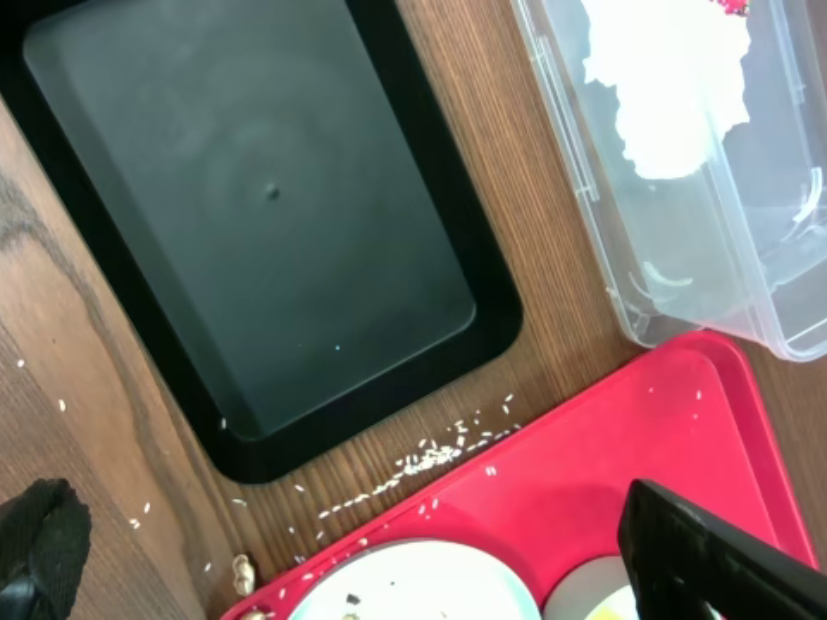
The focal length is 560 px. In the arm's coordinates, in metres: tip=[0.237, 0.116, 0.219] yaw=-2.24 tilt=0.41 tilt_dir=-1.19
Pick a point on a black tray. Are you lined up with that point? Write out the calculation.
Black tray: at (233, 121)
Going straight down, the gripper lands at: (266, 328)
Gap right in the image: about -0.018 m
Gap up in the image: about 0.115 m
Image right, in the arm's axes = (cos(yaw), sin(yaw)) = (cos(-2.24), sin(-2.24)) = (-0.620, -0.784)
Image up, in the arm's axes = (-sin(yaw), cos(yaw)) = (0.784, -0.620)
Move = gap right * image right + gap up * image up = -0.018 * (-0.620, -0.784) + 0.115 * (0.784, -0.620) = (0.101, -0.057) m
New position = tip + move = (0.237, 0.116) + (0.101, -0.057) = (0.338, 0.059) m
Length of the move = sqrt(0.101^2 + (-0.057)^2) = 0.116 m
Lined up (within 0.02 m)? 0.116 >= 0.02, so no
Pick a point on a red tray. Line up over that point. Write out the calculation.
Red tray: at (669, 424)
Going straight down, the gripper lands at: (266, 328)
Gap right in the image: about 0.277 m
Gap up in the image: about -0.072 m
Image right, in the arm's axes = (cos(yaw), sin(yaw)) = (cos(-2.24), sin(-2.24)) = (-0.620, -0.784)
Image up, in the arm's axes = (-sin(yaw), cos(yaw)) = (0.784, -0.620)
Move = gap right * image right + gap up * image up = 0.277 * (-0.620, -0.784) + (-0.072) * (0.784, -0.620) = (-0.228, -0.173) m
New position = tip + move = (0.237, 0.116) + (-0.228, -0.173) = (0.009, -0.057) m
Length of the move = sqrt((-0.228)^2 + (-0.173)^2) = 0.286 m
Already lined up (within 0.02 m)? 0.286 >= 0.02, so no
